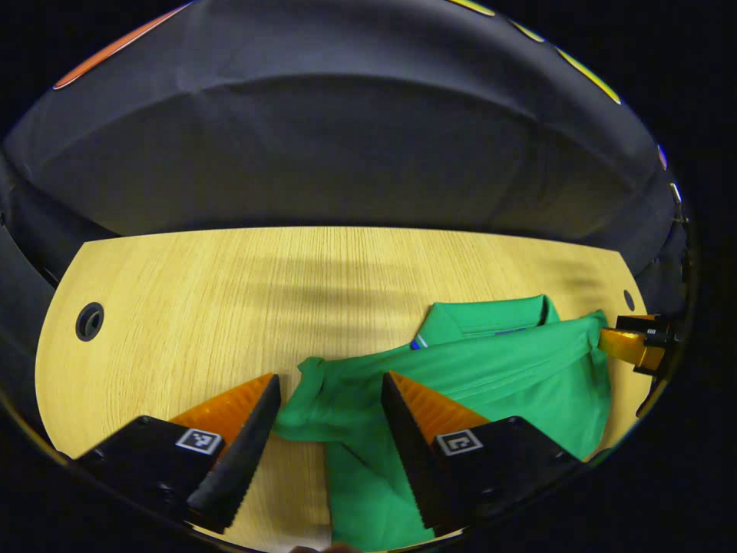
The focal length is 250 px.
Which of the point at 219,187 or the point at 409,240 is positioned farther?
the point at 409,240

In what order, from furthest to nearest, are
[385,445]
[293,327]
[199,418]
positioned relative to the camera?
[293,327], [385,445], [199,418]

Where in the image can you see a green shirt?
(502,376)

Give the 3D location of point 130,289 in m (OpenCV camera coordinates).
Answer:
(-0.231, 0.014, 0.155)

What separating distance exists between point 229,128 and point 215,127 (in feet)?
0.040

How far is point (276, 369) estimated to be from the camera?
144mm

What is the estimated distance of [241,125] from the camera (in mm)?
133

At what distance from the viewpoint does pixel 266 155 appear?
0.531ft

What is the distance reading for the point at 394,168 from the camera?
0.189m

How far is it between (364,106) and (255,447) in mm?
239

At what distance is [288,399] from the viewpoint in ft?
0.436

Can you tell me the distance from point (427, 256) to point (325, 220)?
0.107 meters

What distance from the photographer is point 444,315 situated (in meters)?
0.179

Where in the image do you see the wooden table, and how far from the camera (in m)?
[195, 292], 0.169 m

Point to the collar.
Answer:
(487, 315)

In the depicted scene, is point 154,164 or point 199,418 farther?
point 154,164

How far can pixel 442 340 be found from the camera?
0.169 meters

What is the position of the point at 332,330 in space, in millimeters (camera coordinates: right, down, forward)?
(-24, 43, 166)

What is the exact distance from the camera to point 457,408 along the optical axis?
0.089 meters

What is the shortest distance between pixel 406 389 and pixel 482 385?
7.5cm

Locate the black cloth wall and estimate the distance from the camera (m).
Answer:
(341, 153), 0.173 m
